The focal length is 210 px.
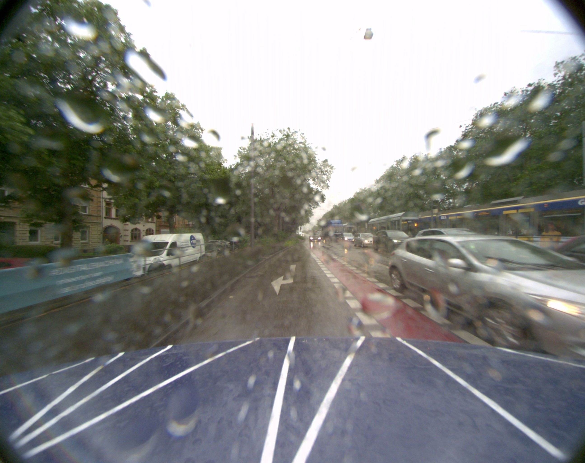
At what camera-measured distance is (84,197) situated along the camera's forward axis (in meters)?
14.5

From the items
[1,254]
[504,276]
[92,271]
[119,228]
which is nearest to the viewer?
[504,276]

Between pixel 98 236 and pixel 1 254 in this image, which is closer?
pixel 1 254

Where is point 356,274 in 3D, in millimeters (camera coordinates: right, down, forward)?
(2573, 1662, 8430)

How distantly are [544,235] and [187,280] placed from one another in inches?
639

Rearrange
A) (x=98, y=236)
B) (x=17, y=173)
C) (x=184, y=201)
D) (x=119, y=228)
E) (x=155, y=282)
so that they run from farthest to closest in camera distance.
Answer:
(x=119, y=228), (x=98, y=236), (x=184, y=201), (x=17, y=173), (x=155, y=282)

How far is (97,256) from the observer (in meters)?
22.2

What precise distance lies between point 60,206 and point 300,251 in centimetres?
1743

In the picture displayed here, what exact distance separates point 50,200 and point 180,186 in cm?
912

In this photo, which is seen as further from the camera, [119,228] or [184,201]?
[119,228]

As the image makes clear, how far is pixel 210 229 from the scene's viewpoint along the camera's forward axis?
32.4m

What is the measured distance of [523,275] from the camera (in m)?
3.28

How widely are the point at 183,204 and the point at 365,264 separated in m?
19.1

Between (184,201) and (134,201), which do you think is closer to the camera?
(134,201)

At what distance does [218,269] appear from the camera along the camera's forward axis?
8970mm

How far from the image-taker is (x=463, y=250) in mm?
3776

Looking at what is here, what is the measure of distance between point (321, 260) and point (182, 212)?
16.4 metres

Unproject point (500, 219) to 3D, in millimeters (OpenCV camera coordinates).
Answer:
(12339, -845, 12273)

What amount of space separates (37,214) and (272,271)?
16958mm

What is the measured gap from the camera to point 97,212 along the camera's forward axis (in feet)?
92.4

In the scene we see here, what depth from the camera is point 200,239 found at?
15.2m

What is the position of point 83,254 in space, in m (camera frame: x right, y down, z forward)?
(-25.28, 2.44, 24.70)

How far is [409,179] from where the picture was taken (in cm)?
4489
